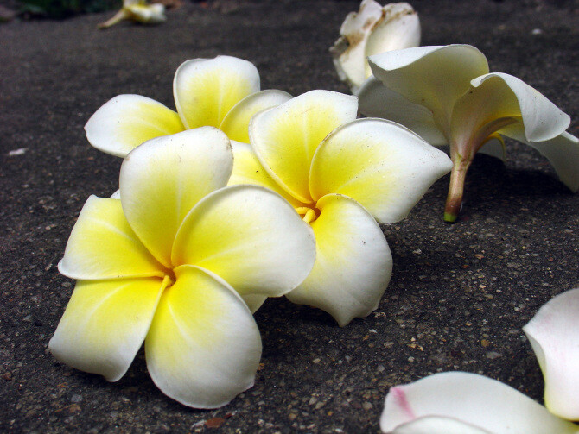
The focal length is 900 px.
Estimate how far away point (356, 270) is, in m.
0.228
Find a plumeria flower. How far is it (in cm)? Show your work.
Pixel: (179, 272)
Endpoints: (114, 380), (228, 140)
Size in pixels = √((228 − 114)² + (380 − 140)²) = 266 px
Real size ≈ 6.5 cm
Depth = focal length × real size ÷ size in pixels = 900 × 6.5 ÷ 266 = 22.0 cm
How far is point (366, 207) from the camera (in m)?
0.234
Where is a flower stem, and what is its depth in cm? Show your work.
Pixel: (455, 189)
Endpoints: (449, 222), (461, 159)
Size in pixels = √((461 − 449)² + (222 − 159)²) = 64 px
Real size ≈ 2.1 cm
Depth = focal length × real size ÷ size in pixels = 900 × 2.1 ÷ 64 = 29.5 cm
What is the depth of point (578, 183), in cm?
30.9
